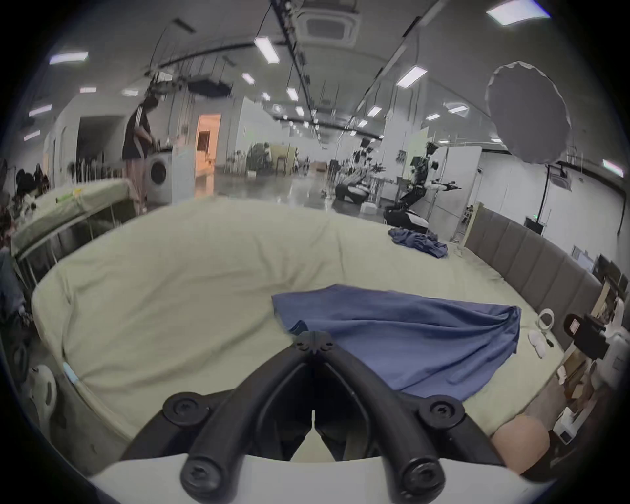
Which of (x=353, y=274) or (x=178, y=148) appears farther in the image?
(x=178, y=148)

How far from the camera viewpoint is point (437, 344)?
283 mm

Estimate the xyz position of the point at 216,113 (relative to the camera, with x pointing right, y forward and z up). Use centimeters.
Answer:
(-385.3, 525.3, 543.3)

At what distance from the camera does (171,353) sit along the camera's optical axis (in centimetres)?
19.6

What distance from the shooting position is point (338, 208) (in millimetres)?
3486

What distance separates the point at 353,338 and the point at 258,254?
0.355 metres

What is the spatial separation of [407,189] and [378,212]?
46.07 inches

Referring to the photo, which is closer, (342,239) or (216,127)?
(342,239)

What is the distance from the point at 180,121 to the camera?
4.722 metres

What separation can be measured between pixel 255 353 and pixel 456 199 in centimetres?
347.2

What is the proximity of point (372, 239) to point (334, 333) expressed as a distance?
2.079ft

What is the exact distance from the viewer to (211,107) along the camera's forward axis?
511.2 centimetres

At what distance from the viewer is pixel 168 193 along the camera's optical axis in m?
1.984

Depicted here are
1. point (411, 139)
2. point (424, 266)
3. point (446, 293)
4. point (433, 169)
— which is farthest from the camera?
point (411, 139)

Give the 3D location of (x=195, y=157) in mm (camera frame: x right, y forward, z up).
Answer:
(-1857, 2265, 1483)

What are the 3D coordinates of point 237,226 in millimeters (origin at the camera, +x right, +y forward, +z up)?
(-297, 669, 101)

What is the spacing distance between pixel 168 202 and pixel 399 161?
6269 mm

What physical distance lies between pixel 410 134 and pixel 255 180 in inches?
208.02

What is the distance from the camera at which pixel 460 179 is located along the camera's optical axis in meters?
2.341

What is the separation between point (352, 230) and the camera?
2.874 feet

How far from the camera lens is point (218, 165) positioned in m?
6.215

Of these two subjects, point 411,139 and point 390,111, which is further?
point 390,111

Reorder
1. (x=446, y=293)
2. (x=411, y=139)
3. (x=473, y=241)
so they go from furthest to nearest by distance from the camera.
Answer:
(x=411, y=139)
(x=473, y=241)
(x=446, y=293)
